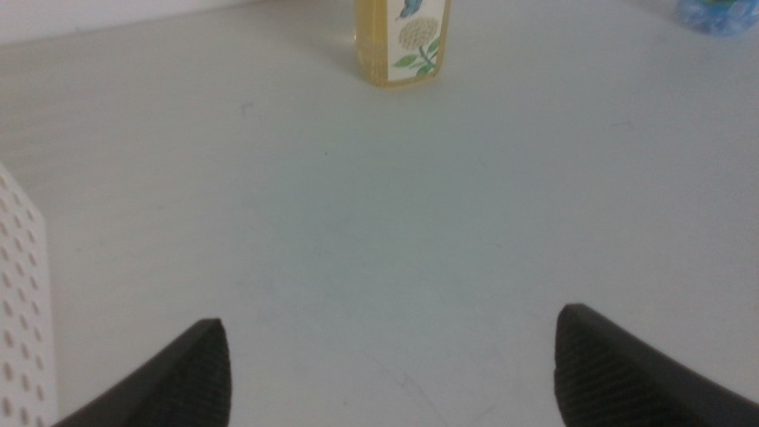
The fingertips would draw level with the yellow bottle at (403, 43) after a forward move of 0.29 m.
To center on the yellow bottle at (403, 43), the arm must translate right.
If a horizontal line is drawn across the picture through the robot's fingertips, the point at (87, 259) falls above it.
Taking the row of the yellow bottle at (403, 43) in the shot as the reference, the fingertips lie below it.
